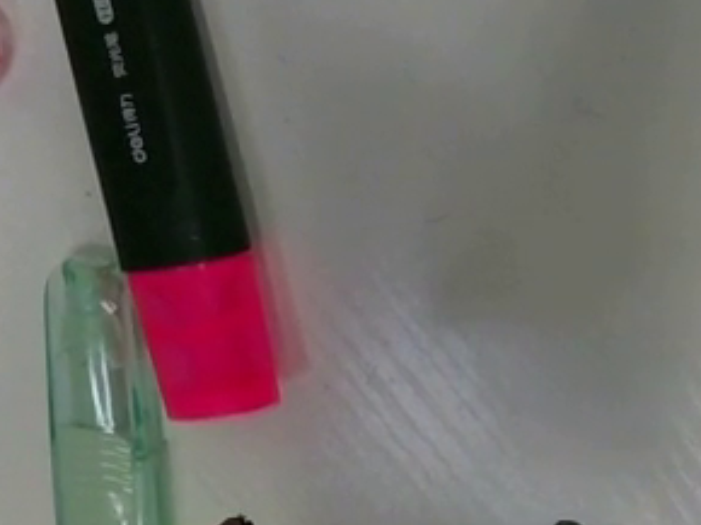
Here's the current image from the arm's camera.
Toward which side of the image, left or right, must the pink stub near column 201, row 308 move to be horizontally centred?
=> Right.
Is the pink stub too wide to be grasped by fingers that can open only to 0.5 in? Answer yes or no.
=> Yes.
